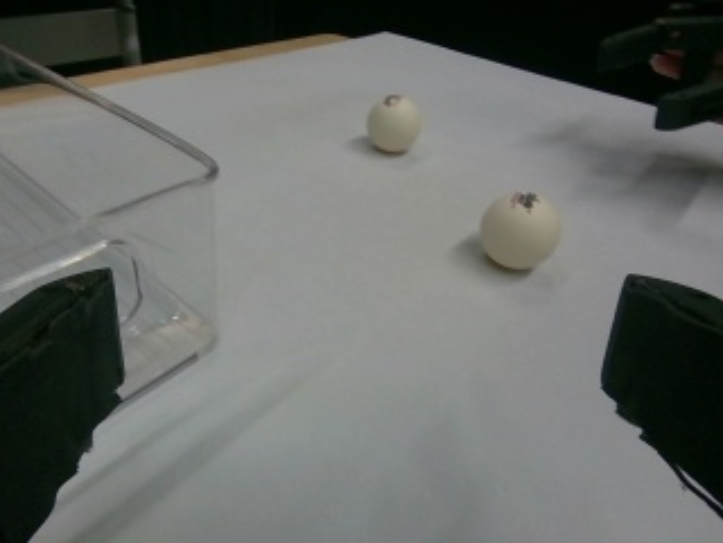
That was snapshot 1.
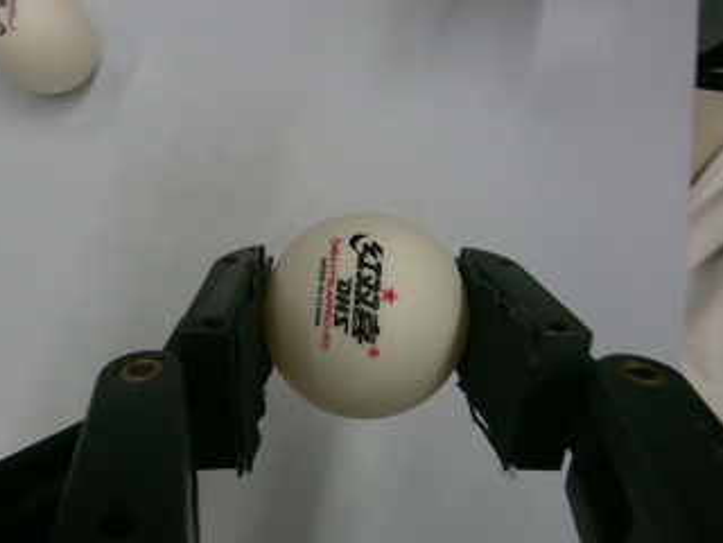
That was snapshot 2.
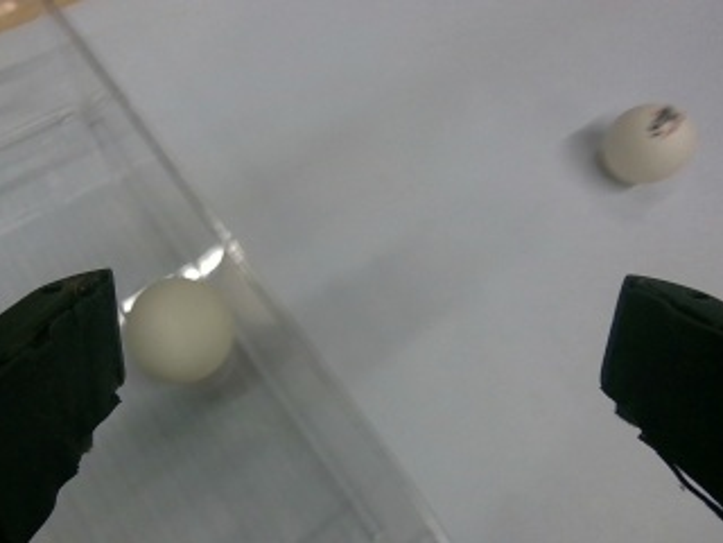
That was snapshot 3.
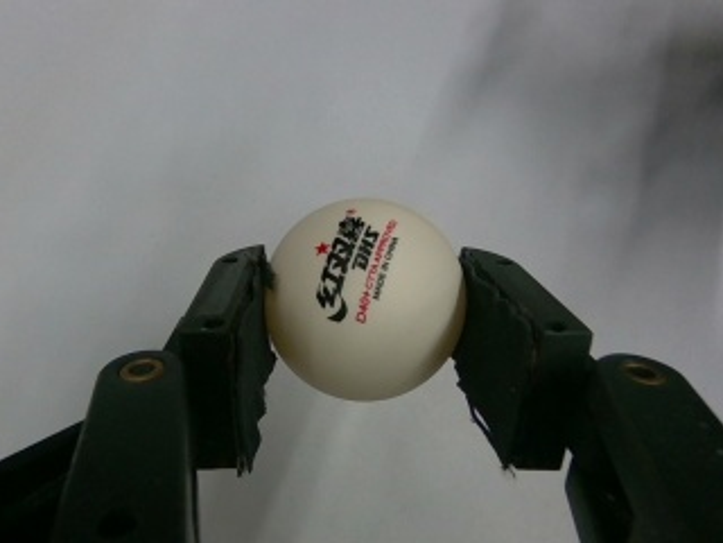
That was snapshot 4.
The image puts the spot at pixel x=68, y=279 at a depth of 6.7in.
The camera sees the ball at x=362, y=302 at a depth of 3.0in.
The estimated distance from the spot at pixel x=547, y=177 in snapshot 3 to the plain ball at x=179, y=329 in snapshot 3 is 8.1in.
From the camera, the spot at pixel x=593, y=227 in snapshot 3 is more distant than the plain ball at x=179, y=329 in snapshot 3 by 4.0in.
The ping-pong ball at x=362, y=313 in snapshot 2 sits 2.6in from the camera.
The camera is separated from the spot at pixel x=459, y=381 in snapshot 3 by 8.7in.
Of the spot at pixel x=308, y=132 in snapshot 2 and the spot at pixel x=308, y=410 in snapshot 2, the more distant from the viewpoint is the spot at pixel x=308, y=132 in snapshot 2.
